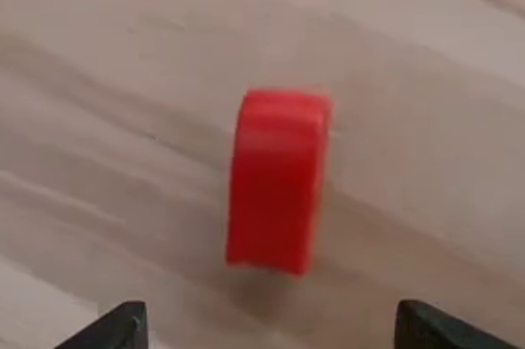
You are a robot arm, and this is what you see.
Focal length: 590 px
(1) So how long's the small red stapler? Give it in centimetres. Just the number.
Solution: 3.8
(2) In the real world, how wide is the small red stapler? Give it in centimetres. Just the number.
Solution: 1.8
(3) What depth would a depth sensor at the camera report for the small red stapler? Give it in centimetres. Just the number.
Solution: 11.9
